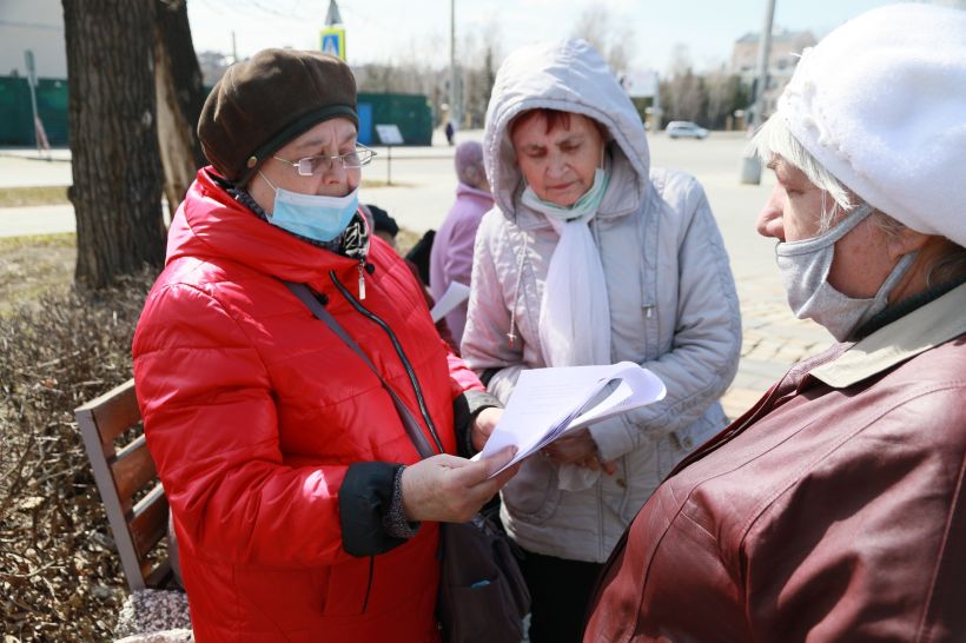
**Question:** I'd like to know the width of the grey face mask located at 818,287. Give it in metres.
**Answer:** 0.144 metres

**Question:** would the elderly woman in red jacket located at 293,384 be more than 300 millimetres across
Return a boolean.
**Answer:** True

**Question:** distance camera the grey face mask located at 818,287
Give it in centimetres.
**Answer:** 126.7 centimetres

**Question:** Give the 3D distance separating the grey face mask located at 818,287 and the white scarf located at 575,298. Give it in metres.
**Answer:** 0.569 metres

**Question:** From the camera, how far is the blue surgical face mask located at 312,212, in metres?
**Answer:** 1.587 metres

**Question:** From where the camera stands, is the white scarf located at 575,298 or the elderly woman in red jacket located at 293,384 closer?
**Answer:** The elderly woman in red jacket

